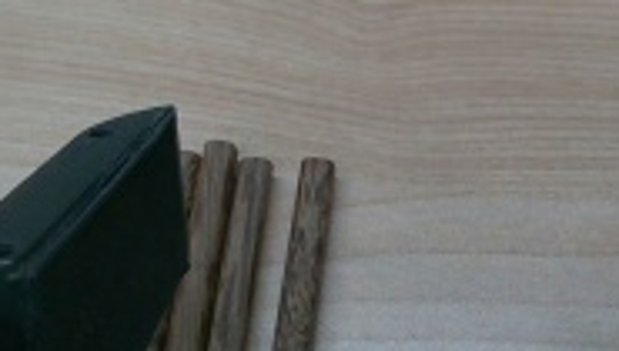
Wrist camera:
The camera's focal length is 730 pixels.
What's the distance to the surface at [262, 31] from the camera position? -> 0.170m
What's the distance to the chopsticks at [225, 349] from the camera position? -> 0.127m
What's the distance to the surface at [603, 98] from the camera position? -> 0.151m
